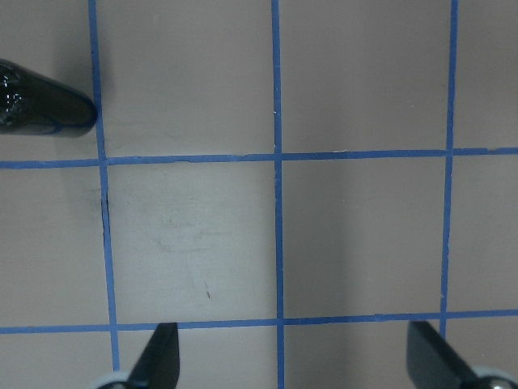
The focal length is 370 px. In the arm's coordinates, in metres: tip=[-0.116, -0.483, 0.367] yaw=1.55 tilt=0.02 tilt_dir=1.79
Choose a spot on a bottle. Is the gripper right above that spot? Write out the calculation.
Bottle: at (38, 105)
Spot straight below the gripper: (264, 210)
Error right in the picture ≈ -0.229 m
Error up in the picture ≈ 0.126 m
Picture right, in the arm's axes = (cos(yaw), sin(yaw)) = (cos(1.55), sin(1.55)) = (0.021, 1.000)
Picture up, in the arm's axes = (-sin(yaw), cos(yaw)) = (-1.000, 0.021)
Move = error right × picture right + error up × picture up = -0.229 × (0.021, 1.000) + 0.126 × (-1.000, 0.021) = (-0.131, -0.226) m
New position = tip + move = (-0.116, -0.483) + (-0.131, -0.226) = (-0.247, -0.709) m
Length of the move = √((-0.131)² + (-0.226)²) = 0.261 m
Lined up (within 0.02 m)? 0.261 ≥ 0.02, so no
